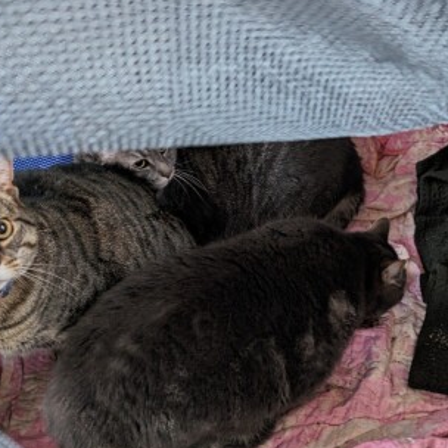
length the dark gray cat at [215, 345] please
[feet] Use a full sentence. From one end to the other, the dark gray cat at [215, 345] is roughly 1.3 feet.
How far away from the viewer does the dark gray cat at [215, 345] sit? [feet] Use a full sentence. The dark gray cat at [215, 345] has a depth from the camera of 3.8 feet.
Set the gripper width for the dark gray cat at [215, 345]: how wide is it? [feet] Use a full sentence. Edge to edge, the dark gray cat at [215, 345] spans 0.7 feet.
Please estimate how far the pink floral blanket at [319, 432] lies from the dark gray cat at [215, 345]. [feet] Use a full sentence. The vector from the pink floral blanket at [319, 432] to the dark gray cat at [215, 345] has a length of 0.7 feet.
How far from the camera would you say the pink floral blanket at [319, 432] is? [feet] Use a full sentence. From the lens, the pink floral blanket at [319, 432] is about 4.4 feet away.
